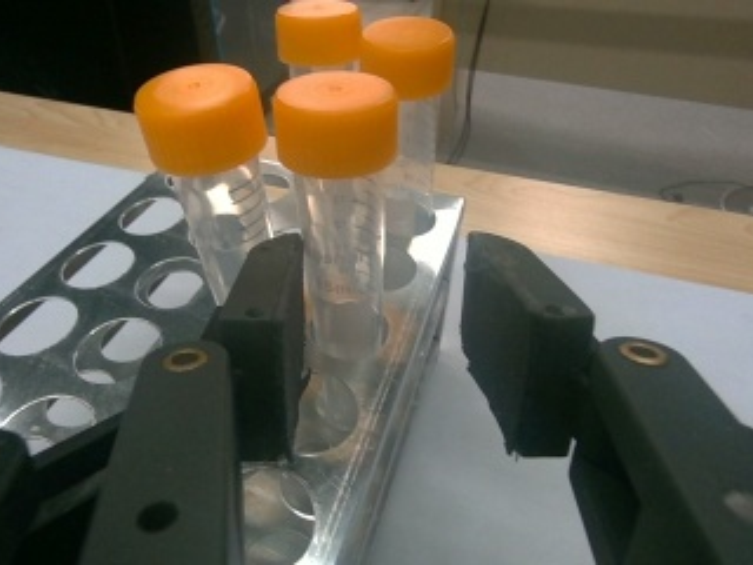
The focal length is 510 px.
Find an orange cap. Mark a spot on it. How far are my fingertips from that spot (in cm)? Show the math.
Where the fingertips would meet: pixel (388, 312), depth ≈ 11.2 cm
Orange cap: pixel (196, 104), depth ≈ 8.2 cm
Ahead = object depth − fingertip depth = 8.2 − 11.2 = -3.0 cm
Right of the fingertips ≈ -3.3 cm
Down from the fingertips ≈ -3.5 cm
Straight-line distance = √(ahead² + right² + down²) = √((-3.0)² + (-3.3)² + (-3.5)²) = 5.7 cm
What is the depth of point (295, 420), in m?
0.093
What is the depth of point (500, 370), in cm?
8.9
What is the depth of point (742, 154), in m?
1.687
